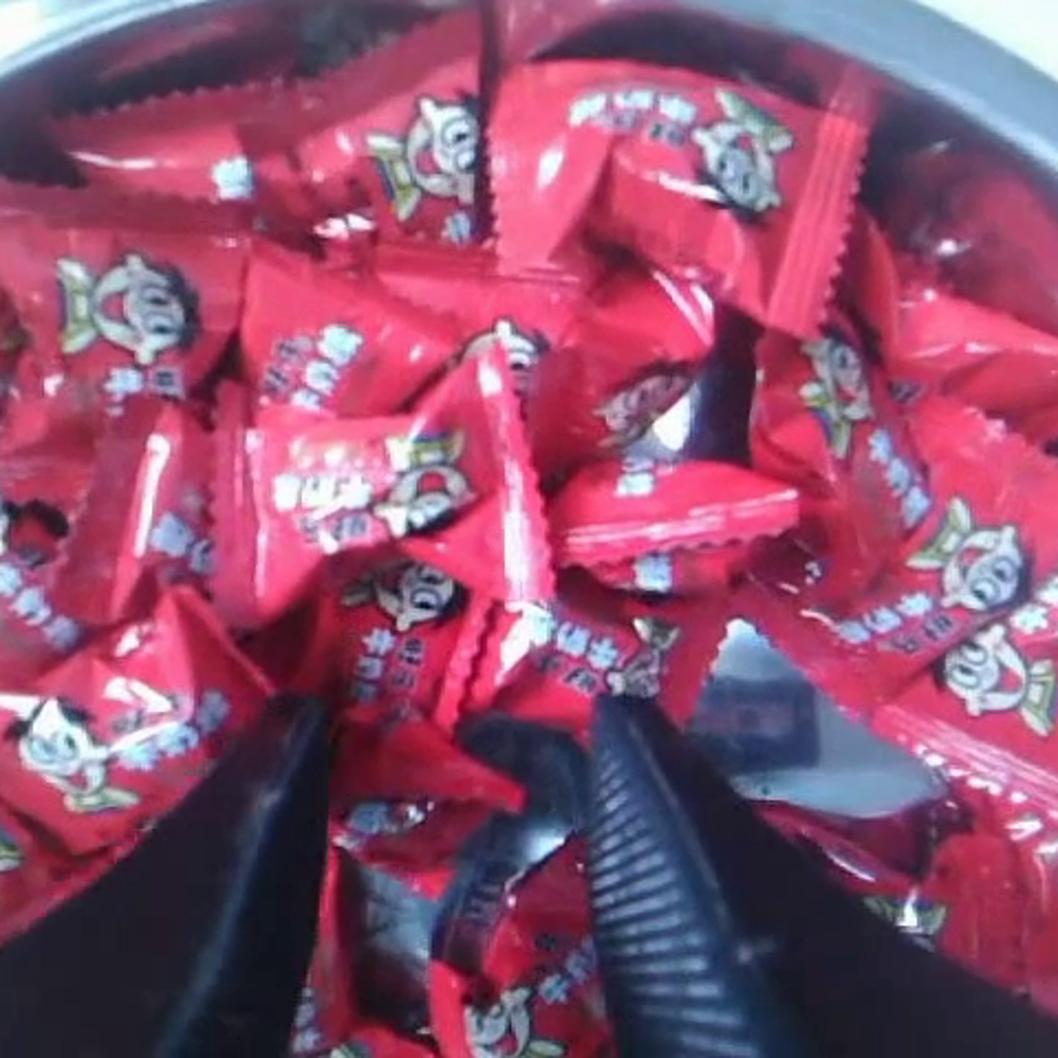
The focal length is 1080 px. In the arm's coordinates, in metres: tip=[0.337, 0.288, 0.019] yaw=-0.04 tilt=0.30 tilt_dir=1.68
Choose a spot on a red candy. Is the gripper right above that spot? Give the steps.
Red candy: pixel (717, 177)
Spot straight below the gripper: (463, 744)
Gap right in the picture ≈ 0.025 m
Gap up in the picture ≈ 0.066 m
Picture right, in the arm's axes = (cos(yaw), sin(yaw)) = (cos(-0.04), sin(-0.04)) = (0.999, -0.040)
Picture up, in the arm's axes = (-sin(yaw), cos(yaw)) = (0.040, 0.999)
Move = gap right × picture right + gap up × picture up = 0.025 × (0.999, -0.040) + 0.066 × (0.040, 0.999) = (0.028, 0.065) m
Target = tip + move = (0.337, 0.288) + (0.028, 0.065) = (0.365, 0.353) m
Distance to move = √(0.028² + 0.065²) = 0.071 m
Lined up (within 0.02 m)? 0.071 ≥ 0.02, so no
